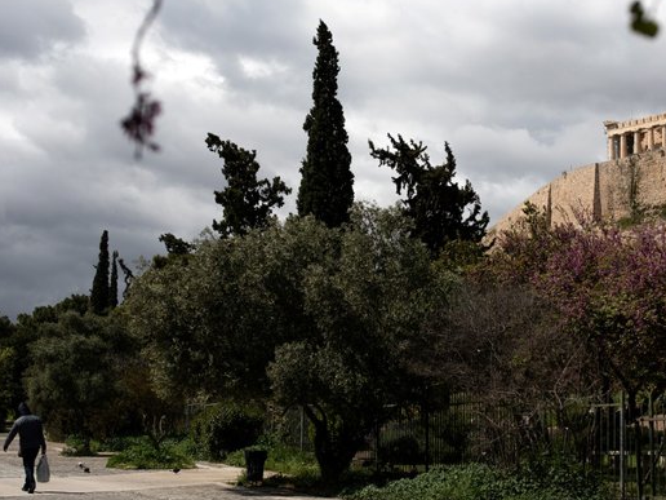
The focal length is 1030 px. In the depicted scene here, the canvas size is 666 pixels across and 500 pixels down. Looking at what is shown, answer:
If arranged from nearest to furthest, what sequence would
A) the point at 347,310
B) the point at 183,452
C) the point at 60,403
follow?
the point at 347,310 < the point at 183,452 < the point at 60,403

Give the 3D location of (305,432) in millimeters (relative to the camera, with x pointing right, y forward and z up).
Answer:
(-745, 28459, -4996)

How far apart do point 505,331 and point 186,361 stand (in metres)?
6.62

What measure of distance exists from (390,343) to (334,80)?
39.5 ft

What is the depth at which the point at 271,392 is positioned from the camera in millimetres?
20923

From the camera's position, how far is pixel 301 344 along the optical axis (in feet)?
66.1

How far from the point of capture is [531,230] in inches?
1126

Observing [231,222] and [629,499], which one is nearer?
[629,499]

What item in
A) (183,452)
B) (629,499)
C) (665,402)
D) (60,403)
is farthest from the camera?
(60,403)

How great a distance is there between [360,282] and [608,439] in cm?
574

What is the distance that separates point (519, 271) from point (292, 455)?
25.1 feet

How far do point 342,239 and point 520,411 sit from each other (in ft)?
18.5

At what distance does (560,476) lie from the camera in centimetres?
1713

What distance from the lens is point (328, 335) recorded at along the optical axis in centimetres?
2044

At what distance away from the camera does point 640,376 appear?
21.4m

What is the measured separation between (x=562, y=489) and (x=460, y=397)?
4.29 meters

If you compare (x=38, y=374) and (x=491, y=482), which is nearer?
(x=491, y=482)

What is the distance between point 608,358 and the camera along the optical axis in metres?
20.4

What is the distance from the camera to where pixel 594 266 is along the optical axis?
23.9 m

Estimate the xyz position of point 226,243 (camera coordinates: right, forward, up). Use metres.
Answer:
(-2.27, 22.35, 0.14)

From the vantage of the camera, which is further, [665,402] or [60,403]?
[60,403]

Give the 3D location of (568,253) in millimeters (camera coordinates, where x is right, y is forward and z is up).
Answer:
(5676, 24450, -96)

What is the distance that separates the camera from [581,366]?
1919 cm
